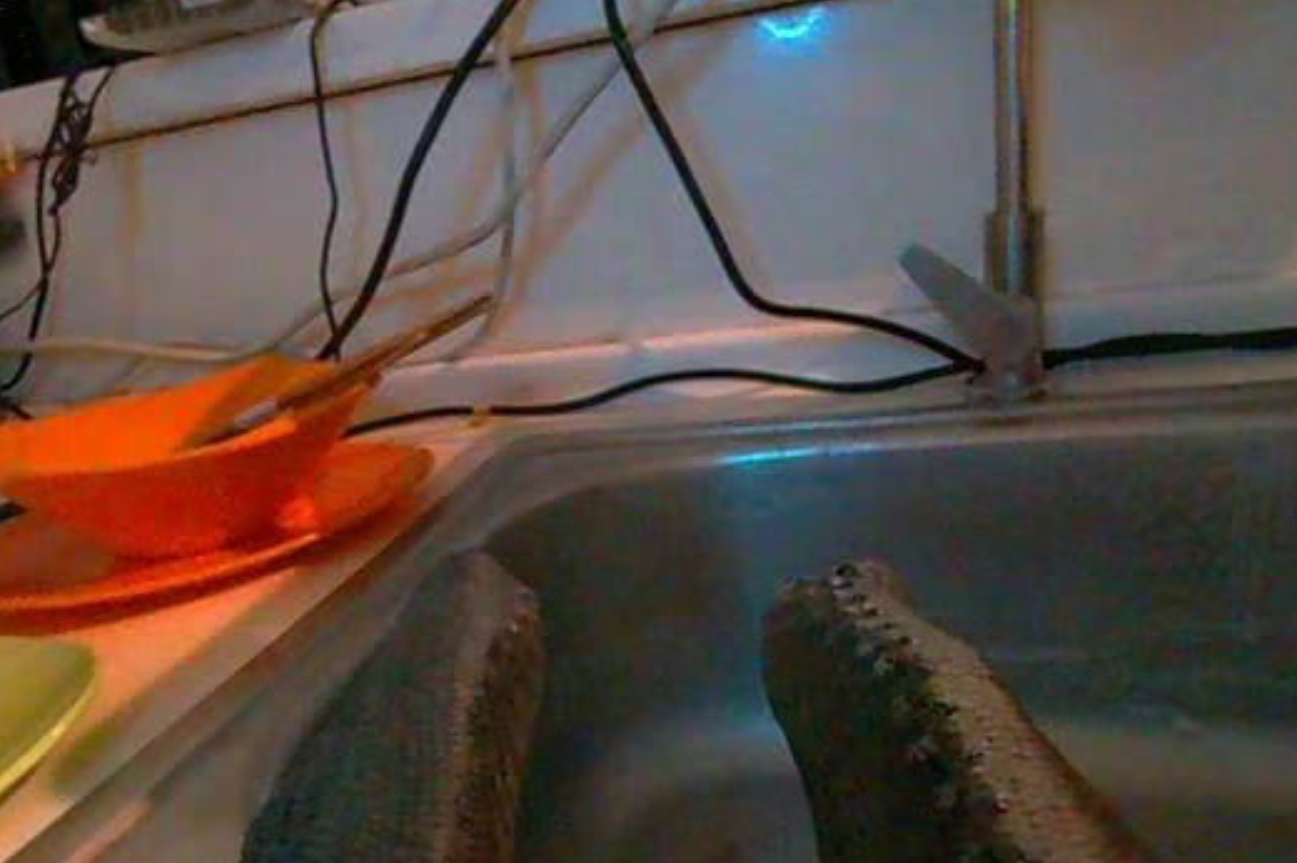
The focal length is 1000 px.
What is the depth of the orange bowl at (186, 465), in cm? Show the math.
Real span ≈ 13.5 cm
Edge pixels: (27, 506), (346, 425)
Apparent span = √((346 - 27)² + (506 - 425)²) = 329 px
Depth = focal length × real span / apparent span = 1000 × 13.5 / 329 = 41.0 cm
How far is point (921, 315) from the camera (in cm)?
52.1
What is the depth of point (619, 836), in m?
0.48
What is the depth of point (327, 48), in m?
0.55
